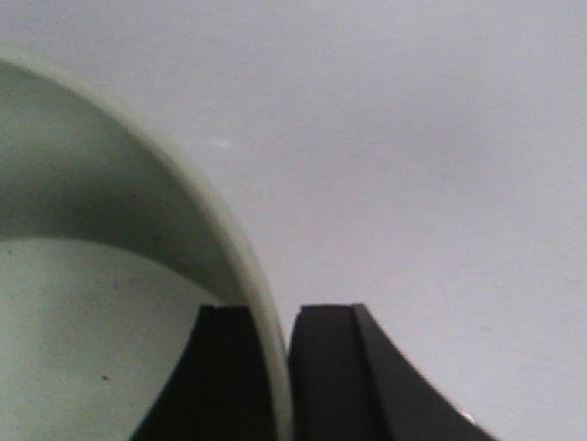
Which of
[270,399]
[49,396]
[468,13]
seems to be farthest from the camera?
[468,13]

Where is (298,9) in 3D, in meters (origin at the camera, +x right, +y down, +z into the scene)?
(0.002, -0.074, 0.212)

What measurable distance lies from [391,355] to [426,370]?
12.7 centimetres

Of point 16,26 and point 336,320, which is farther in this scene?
point 16,26

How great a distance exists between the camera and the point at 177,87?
0.705 ft

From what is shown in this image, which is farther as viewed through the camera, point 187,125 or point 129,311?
point 187,125

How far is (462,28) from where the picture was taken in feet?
0.69

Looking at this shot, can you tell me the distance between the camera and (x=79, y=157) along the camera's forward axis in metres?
0.14

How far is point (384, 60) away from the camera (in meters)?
0.21

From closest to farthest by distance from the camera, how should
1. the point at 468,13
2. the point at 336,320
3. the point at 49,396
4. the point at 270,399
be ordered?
the point at 270,399 → the point at 336,320 → the point at 49,396 → the point at 468,13

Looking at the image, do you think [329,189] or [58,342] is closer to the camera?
[58,342]

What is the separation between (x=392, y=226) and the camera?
0.705 feet

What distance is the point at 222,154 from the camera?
216 millimetres

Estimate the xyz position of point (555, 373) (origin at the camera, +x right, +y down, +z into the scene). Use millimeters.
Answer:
(88, 51, 216)

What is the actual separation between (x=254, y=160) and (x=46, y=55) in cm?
8.4

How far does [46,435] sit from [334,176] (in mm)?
118

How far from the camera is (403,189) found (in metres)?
0.21

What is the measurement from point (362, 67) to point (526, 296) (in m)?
0.10

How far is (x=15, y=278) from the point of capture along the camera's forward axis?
6.11 inches

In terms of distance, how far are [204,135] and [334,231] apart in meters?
0.06

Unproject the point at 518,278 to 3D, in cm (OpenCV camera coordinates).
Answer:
(7.6, 1.9, 21.4)

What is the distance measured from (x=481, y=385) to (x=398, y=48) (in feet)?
0.39

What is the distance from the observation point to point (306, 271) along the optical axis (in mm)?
217
